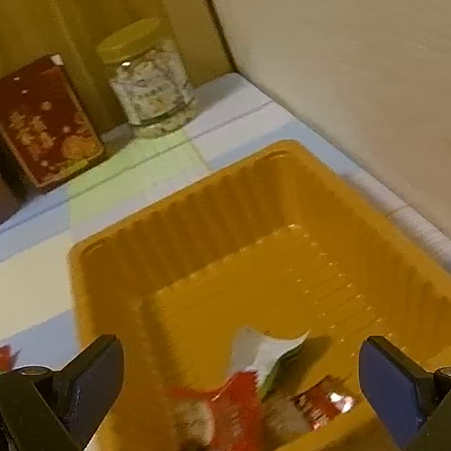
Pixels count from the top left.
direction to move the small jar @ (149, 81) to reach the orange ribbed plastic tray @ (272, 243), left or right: right
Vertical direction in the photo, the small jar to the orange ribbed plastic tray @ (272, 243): down.
